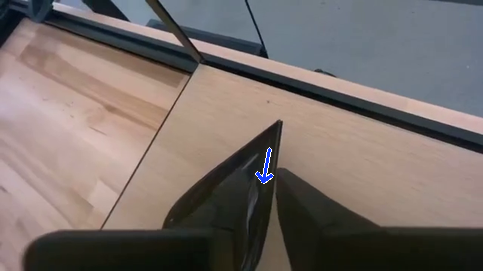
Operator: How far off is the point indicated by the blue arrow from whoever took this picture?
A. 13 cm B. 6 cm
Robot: A
